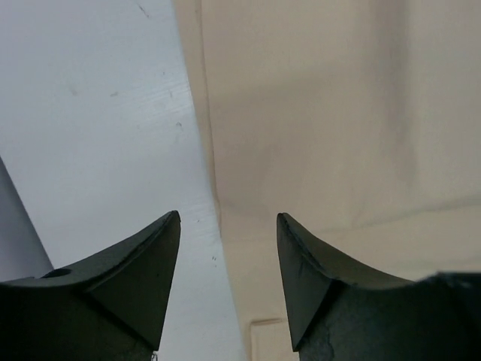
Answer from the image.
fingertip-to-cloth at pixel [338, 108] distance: 22.9 centimetres
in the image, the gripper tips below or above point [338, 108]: below
